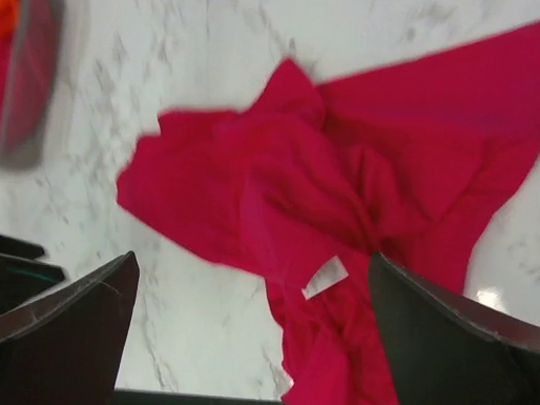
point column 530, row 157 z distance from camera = 14.0 inches.
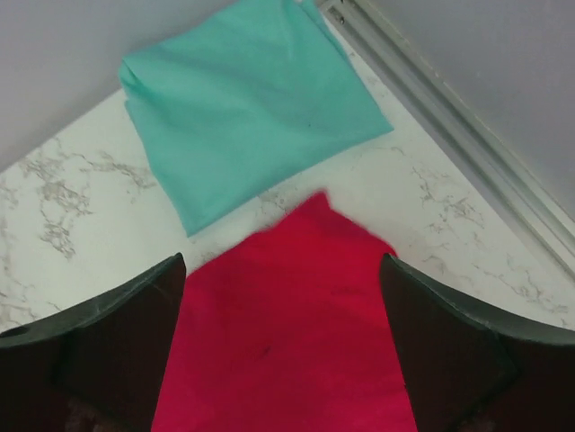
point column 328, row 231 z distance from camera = 12.8 inches.
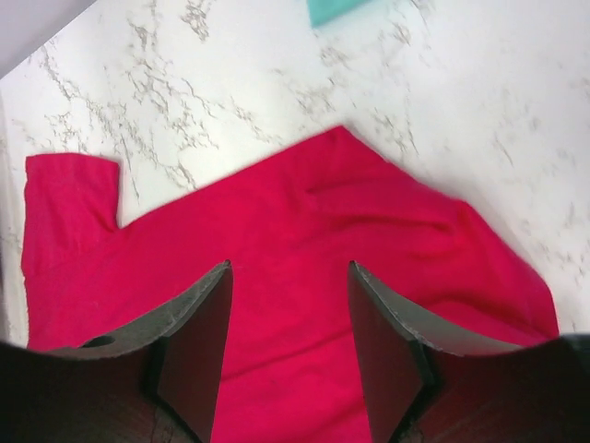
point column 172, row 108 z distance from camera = 16.5 inches.
